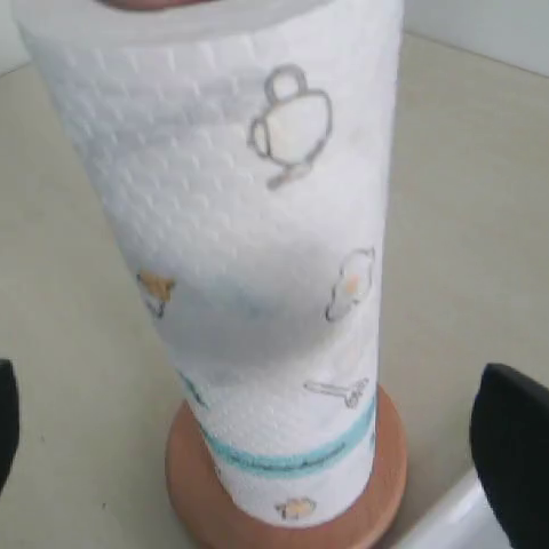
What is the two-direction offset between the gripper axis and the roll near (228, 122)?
0.004 m left, then 0.057 m up.
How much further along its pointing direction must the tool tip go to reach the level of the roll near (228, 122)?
0.006 m.
